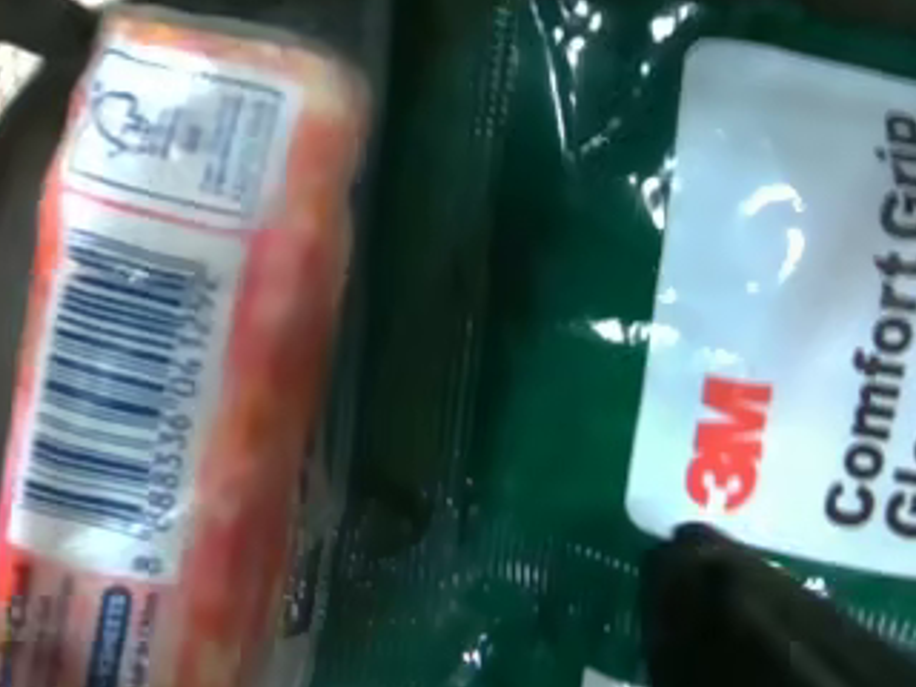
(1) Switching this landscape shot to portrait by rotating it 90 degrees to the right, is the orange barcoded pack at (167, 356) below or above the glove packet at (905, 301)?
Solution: Above.
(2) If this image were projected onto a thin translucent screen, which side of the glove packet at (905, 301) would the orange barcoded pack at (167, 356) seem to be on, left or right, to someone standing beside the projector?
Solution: Left.
